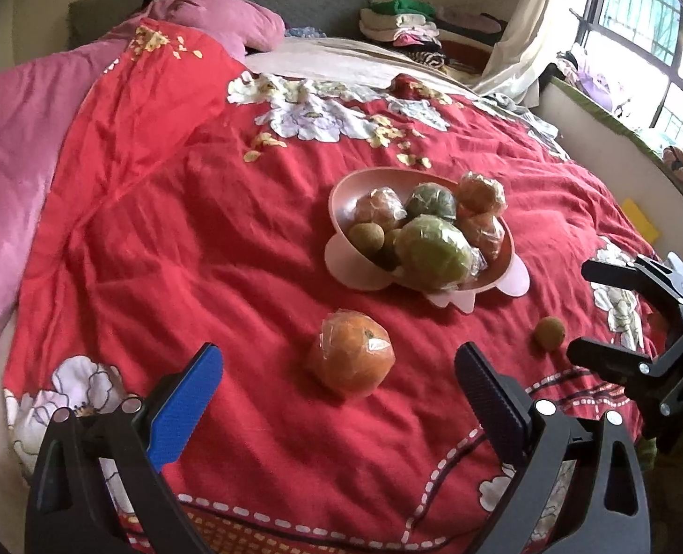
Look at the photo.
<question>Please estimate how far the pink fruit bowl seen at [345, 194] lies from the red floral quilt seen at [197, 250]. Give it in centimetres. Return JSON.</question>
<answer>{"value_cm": 11.7}</answer>
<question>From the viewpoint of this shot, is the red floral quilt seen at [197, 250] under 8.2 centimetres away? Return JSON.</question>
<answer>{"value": false}</answer>
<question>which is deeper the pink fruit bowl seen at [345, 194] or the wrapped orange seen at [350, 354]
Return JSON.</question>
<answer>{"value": "pink fruit bowl"}</answer>
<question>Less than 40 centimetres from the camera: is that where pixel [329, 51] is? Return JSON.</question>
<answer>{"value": false}</answer>
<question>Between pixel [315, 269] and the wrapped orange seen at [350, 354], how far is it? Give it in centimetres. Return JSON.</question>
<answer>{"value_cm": 7.0}</answer>
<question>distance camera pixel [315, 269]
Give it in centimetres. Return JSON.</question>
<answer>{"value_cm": 17.7}</answer>
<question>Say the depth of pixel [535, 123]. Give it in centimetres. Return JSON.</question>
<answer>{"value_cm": 110.8}</answer>
